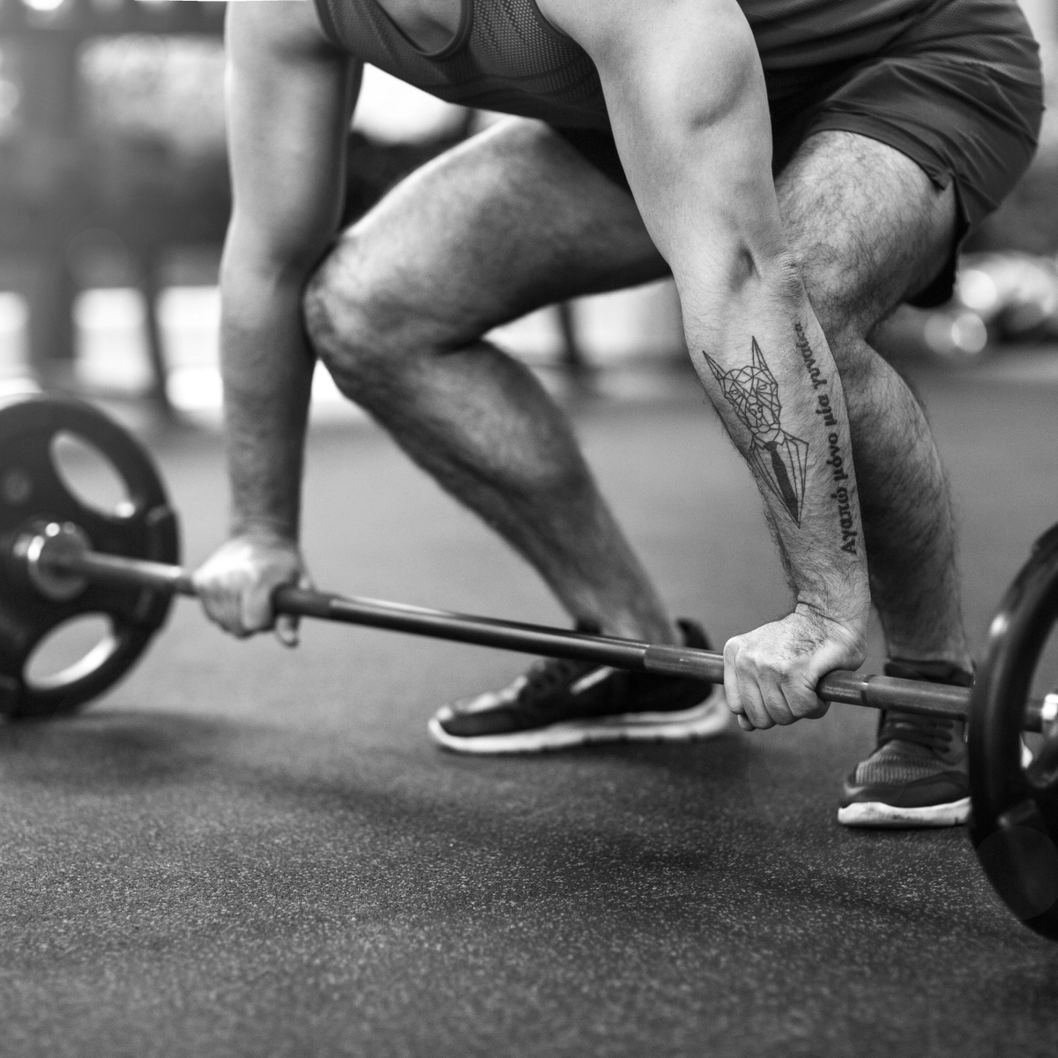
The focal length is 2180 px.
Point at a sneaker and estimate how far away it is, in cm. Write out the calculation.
Position in the image: (582, 708)
Endpoints: (429, 725), (721, 693)
Apparent span = √((721 - 429)² + (725 - 693)²) = 294 px
Real span ≈ 28.6 cm
Distance from the camera = focal length × real span / apparent span = 2180 × 28.6 / 294 = 212.1 cm
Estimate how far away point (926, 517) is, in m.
1.849
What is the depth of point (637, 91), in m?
1.678
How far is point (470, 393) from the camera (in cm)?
207.0
